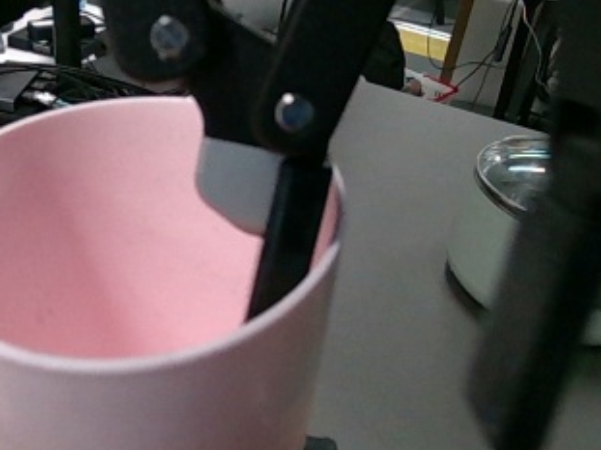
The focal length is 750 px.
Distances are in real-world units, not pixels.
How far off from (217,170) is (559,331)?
0.257 ft

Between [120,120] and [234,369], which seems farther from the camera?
[120,120]

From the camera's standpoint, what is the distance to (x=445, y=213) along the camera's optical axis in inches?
40.17

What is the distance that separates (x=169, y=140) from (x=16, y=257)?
0.04 m

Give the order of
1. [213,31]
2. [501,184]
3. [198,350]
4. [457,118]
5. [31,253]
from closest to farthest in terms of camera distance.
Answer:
[198,350] < [213,31] < [31,253] < [501,184] < [457,118]

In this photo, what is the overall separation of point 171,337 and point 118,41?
0.08 meters

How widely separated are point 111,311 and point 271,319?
7.7cm

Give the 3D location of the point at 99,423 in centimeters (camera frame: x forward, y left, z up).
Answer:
(9.4, 2.6, -2.6)

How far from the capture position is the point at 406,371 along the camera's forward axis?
0.76 meters

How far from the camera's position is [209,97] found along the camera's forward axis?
0.378 ft

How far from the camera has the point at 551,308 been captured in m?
0.15

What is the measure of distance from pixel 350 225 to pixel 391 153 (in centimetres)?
22.4

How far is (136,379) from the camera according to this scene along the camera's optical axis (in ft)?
0.30

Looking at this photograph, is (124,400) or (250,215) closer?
(124,400)

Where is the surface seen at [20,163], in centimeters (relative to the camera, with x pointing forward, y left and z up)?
(13.7, 5.3, 1.2)

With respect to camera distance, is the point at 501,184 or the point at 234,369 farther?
the point at 501,184

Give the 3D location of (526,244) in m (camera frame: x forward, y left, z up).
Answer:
(0.159, -0.045, -0.004)

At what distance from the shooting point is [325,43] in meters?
0.11

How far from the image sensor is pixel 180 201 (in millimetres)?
152

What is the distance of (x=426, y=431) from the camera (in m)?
0.70

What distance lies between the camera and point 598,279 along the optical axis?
150 millimetres

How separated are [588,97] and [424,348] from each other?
0.67m

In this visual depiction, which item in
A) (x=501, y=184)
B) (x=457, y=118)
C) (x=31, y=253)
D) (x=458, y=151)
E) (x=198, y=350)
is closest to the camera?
(x=198, y=350)
